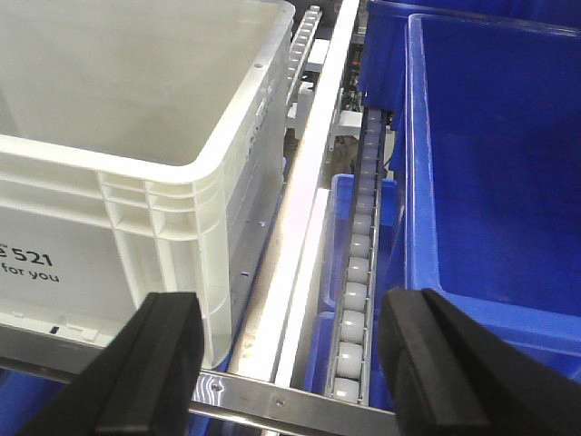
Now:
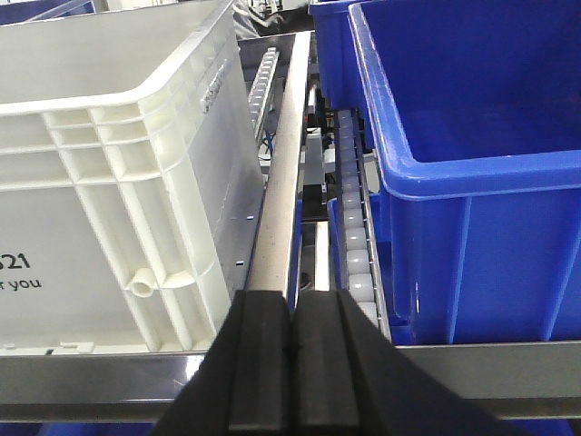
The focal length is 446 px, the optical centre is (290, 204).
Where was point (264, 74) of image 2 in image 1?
[305, 32]
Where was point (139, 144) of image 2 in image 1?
[184, 213]
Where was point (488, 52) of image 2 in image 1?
[535, 98]
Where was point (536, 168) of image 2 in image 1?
[548, 333]
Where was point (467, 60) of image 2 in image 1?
[511, 100]
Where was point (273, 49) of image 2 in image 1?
[317, 8]
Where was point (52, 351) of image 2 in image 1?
[57, 330]
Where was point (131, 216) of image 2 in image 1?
[160, 263]
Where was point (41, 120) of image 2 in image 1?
[93, 174]
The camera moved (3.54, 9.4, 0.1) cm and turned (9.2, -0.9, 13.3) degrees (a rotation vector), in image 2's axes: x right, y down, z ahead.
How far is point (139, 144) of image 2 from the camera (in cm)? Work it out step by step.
Same point in image 1: (184, 213)
Lens distortion: small
Without the rotation = (184, 213) rotated by (-9.2, 0.9, -13.3) degrees = (203, 309)
Disparity in y = 309 - 144 = 165 px
Pixels from centre = 309 - 204 = 105 px
Depth = (focal length * move down - pixels from centre * move ahead) / disparity = (446 * 9.4 - 105 * 0.1) / 165 = (4192.4 - 10.5) / 165 = 4181.9 / 165 = 25.3 cm
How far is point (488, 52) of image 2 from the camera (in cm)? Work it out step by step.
Same point in image 1: (535, 98)
Lens distortion: small
Without the rotation = (535, 98) rotated by (-9.2, 0.9, -13.3) degrees = (513, 118)
Disparity in y = 118 - 52 = 66 px
Pixels from centre = 118 - 204 = -86 px
Depth = (focal length * move down - pixels from centre * move ahead) / disparity = (446 * 9.4 - (-86) * 0.1) / 66 = (4192.4 - (-8.6)) / 66 = 4201 / 66 = 63.7 cm
